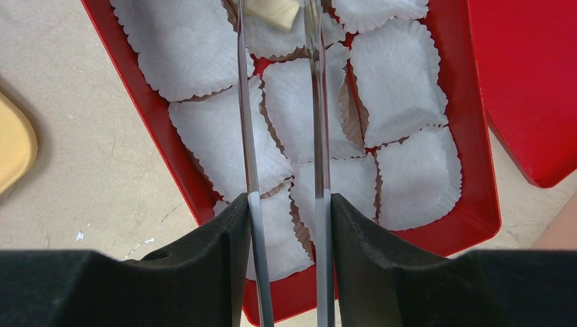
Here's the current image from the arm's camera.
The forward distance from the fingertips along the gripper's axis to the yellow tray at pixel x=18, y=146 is 6.3cm.
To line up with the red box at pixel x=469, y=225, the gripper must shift right.
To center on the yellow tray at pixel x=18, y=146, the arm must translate left.
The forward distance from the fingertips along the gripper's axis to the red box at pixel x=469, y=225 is 3.0cm.
